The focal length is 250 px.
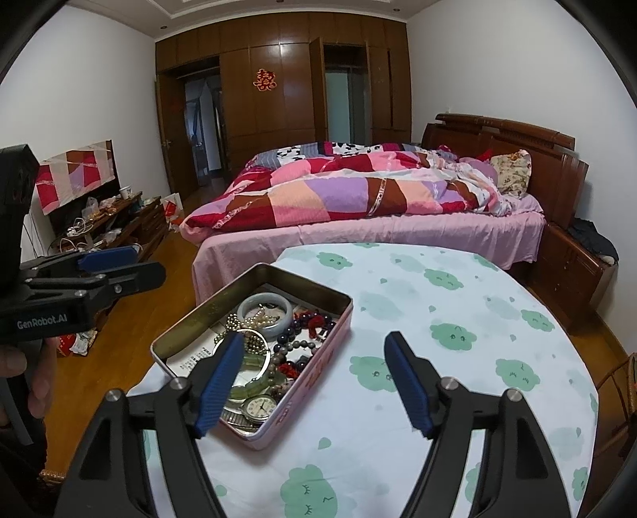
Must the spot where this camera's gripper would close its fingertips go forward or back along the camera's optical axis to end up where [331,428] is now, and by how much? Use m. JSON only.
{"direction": "forward", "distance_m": 0.064}

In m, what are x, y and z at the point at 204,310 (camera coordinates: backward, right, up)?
(-0.270, -0.128, -0.046)

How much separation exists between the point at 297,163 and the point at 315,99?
2230 millimetres

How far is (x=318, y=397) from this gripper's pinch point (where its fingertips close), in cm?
13.1

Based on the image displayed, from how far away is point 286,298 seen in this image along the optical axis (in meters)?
0.342

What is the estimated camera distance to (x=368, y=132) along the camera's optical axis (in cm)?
290.6

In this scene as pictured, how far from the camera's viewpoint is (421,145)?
246.1cm

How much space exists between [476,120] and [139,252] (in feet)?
10.345

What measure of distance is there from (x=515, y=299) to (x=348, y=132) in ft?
13.285

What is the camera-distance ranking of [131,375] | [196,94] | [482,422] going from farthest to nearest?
[196,94]
[131,375]
[482,422]

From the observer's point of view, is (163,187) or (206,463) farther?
(163,187)

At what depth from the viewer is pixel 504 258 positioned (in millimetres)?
1016

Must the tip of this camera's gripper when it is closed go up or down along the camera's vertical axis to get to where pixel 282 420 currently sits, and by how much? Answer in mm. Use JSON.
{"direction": "down", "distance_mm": 95}

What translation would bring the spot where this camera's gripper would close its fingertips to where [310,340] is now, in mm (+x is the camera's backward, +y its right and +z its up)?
(-156, -2, -45)

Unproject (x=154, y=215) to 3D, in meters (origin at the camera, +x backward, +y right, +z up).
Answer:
(-1.865, -1.436, 0.520)

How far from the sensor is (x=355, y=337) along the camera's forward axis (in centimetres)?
29.0

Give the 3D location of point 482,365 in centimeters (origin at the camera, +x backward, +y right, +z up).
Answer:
(-22.1, 20.4, -11.1)

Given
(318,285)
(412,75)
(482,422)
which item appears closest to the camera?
(482,422)

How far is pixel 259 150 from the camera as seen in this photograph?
2.945m

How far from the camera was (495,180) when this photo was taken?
1164mm

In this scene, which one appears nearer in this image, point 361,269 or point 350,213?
point 361,269

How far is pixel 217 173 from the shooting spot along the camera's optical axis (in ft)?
13.951

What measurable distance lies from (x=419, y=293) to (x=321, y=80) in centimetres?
307.5

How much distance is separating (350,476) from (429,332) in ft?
0.653

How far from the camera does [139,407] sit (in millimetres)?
60

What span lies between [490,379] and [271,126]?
3.355 meters

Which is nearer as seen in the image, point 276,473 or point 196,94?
point 276,473
